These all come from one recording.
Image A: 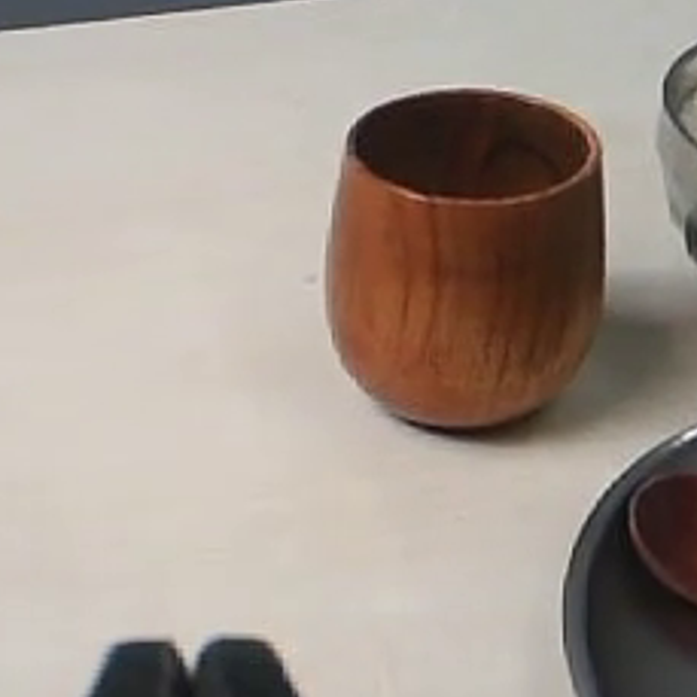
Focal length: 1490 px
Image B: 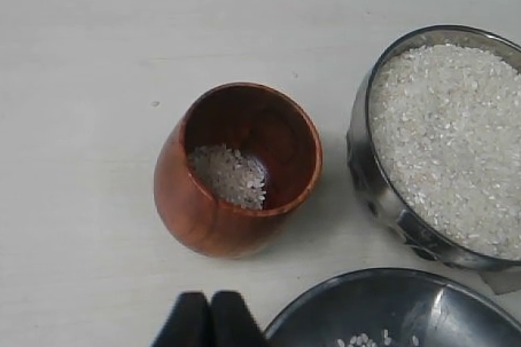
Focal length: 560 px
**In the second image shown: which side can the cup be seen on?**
Left

